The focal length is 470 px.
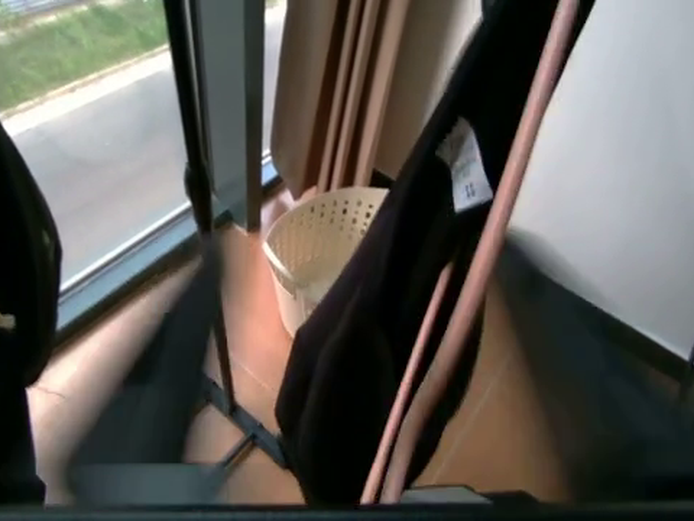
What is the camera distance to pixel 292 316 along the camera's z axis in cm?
122.9

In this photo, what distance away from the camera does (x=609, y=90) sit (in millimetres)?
1108

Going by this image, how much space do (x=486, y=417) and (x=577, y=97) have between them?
2.832ft

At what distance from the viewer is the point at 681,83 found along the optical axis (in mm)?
1022

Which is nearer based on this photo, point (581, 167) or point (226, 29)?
point (226, 29)

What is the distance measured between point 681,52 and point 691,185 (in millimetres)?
316

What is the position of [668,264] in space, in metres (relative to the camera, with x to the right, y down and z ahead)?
(0.866, 0.010, 1.285)

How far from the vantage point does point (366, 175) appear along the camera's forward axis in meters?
1.451

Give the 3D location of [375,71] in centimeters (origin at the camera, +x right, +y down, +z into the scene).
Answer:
(7.0, -47.3, 117.5)

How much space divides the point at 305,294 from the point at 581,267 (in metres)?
0.874

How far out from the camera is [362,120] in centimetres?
133.6

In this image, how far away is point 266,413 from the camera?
3.934ft

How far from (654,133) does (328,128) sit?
825mm

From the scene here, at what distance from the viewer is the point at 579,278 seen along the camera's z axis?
1.462m

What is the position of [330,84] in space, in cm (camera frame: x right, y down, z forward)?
(-4.6, -47.7, 127.0)

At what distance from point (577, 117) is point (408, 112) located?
42.6cm

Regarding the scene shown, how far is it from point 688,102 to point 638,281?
53.3 centimetres

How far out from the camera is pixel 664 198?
3.898 ft

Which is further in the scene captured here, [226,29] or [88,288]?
[88,288]

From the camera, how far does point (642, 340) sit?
1460 mm

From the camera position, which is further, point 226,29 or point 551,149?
point 551,149
